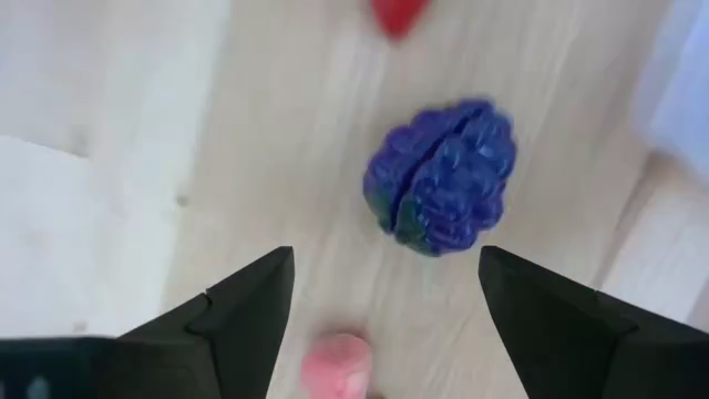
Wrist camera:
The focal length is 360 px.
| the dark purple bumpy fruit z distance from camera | 4.5 inches. |
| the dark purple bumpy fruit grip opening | 2.3 inches. |
